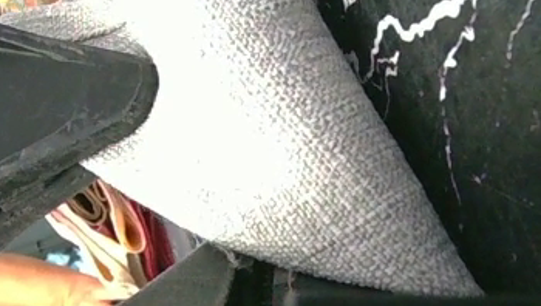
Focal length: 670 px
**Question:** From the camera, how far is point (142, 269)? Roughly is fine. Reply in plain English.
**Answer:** Roughly 70 cm.

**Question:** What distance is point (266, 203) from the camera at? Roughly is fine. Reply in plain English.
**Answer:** Looks like 10 cm.

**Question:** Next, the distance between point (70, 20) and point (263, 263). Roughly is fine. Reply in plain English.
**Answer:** Approximately 7 cm.

